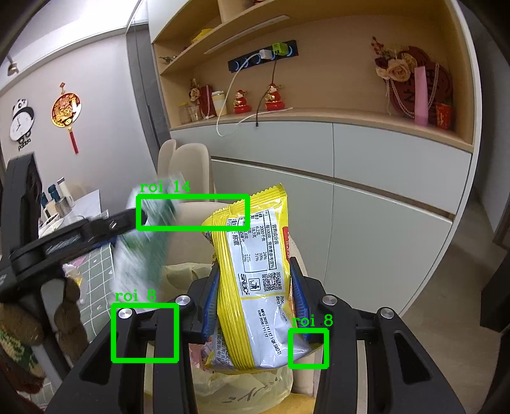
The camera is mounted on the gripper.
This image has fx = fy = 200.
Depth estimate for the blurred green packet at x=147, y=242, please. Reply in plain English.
The camera's distance to the blurred green packet at x=147, y=242 comes out to 18.2 centimeters.
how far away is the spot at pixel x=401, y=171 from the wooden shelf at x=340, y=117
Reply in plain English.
The real-world distance between the wooden shelf at x=340, y=117 and the spot at pixel x=401, y=171 is approximately 22.5 centimeters.
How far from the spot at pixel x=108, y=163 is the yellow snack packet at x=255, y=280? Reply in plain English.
The spot at pixel x=108, y=163 lies at a distance from the yellow snack packet at x=255, y=280 of about 232.2 centimeters.
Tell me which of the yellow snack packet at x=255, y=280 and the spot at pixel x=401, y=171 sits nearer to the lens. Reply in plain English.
Of the two, the yellow snack packet at x=255, y=280 and the spot at pixel x=401, y=171, the one nearest the camera is the yellow snack packet at x=255, y=280.
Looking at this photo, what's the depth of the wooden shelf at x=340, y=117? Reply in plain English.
The estimated depth of the wooden shelf at x=340, y=117 from the camera is 47.1 centimeters.
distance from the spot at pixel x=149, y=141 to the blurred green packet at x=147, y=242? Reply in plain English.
The real-world distance between the spot at pixel x=149, y=141 and the blurred green packet at x=147, y=242 is approximately 210.0 centimeters.
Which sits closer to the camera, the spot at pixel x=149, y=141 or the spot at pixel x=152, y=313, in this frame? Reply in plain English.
The spot at pixel x=149, y=141 and the spot at pixel x=152, y=313 differ in depth, and the closer of them is the spot at pixel x=152, y=313.
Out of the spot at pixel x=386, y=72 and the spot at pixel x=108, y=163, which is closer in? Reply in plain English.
In this photo, of the spot at pixel x=386, y=72 and the spot at pixel x=108, y=163, the one closer to the camera is the spot at pixel x=386, y=72.
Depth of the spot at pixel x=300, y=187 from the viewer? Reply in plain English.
Seen from the camera, the spot at pixel x=300, y=187 lies at a depth of 71.0 centimeters.
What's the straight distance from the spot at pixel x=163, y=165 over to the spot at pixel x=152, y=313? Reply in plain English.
The vector from the spot at pixel x=163, y=165 to the spot at pixel x=152, y=313 has a length of 142.9 centimeters.
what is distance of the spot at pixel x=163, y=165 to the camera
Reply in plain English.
The distance from the camera to the spot at pixel x=163, y=165 is 129.2 centimeters.
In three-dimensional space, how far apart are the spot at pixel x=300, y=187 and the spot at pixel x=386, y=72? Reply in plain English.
The real-world distance between the spot at pixel x=300, y=187 and the spot at pixel x=386, y=72 is approximately 56.2 centimeters.
